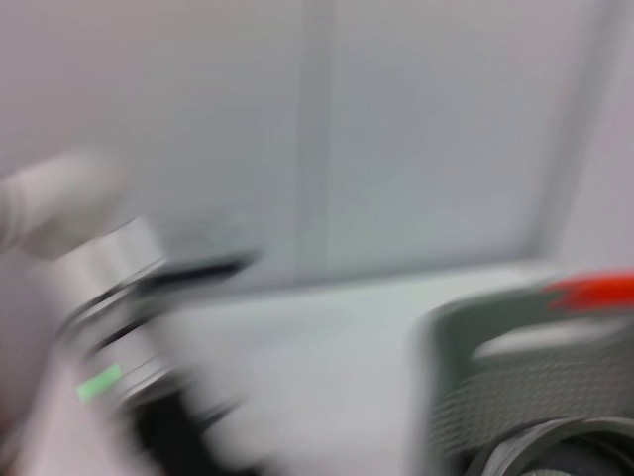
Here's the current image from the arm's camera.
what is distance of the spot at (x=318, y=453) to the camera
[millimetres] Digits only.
567

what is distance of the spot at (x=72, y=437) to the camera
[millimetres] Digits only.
591

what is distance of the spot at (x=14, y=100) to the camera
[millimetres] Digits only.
621

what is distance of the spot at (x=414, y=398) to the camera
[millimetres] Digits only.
613

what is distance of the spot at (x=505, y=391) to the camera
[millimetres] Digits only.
481

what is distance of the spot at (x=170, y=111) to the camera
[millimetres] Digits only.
645

